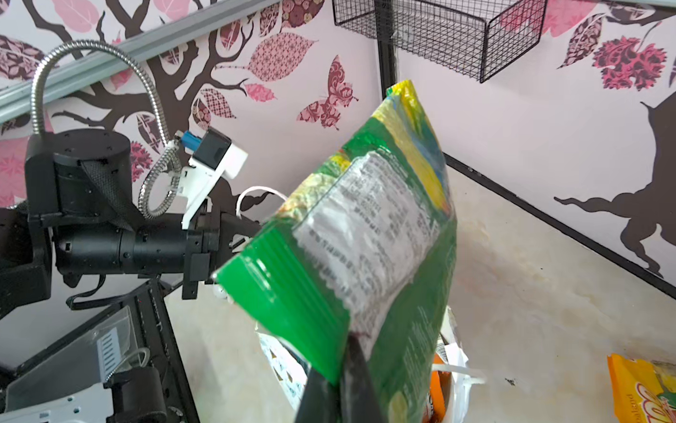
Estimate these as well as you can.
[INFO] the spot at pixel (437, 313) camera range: 5 in
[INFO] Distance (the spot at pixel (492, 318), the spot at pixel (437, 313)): 20 in
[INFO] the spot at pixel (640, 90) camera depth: 18 in
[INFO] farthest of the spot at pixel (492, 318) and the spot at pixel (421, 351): The spot at pixel (492, 318)
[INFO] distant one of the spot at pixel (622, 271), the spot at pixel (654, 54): The spot at pixel (622, 271)
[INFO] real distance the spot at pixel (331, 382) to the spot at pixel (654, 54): 24 in
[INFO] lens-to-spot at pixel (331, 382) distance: 3 in
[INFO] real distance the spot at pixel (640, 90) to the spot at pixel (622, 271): 12 in
